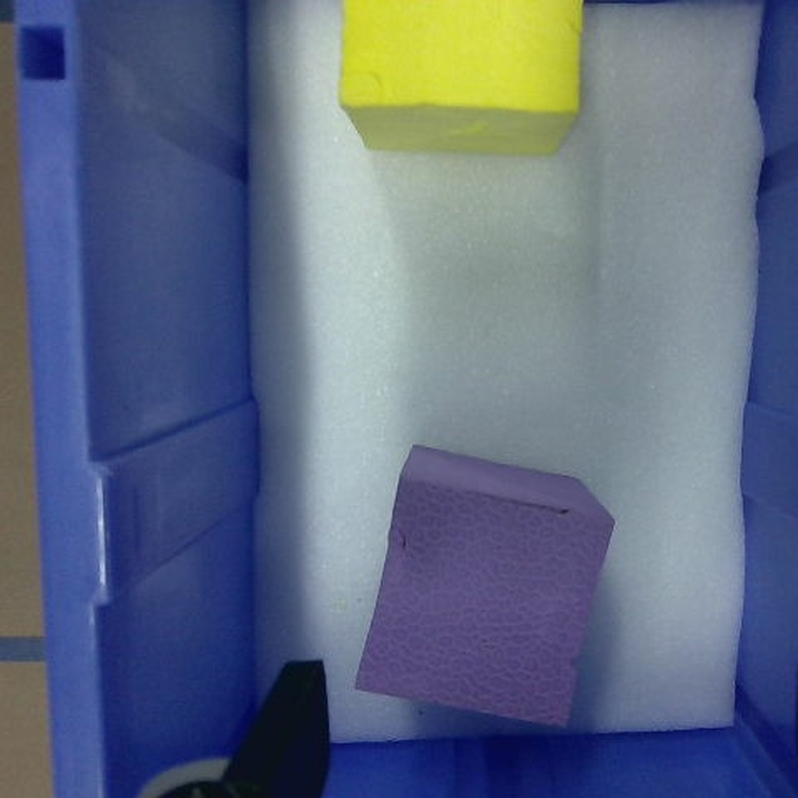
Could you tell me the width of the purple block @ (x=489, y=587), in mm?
About 58 millimeters
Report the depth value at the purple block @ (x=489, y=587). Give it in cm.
About 21.3 centimeters
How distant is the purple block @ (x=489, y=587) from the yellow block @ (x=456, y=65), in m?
About 0.139 meters
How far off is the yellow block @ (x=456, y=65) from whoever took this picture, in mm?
About 198 millimeters
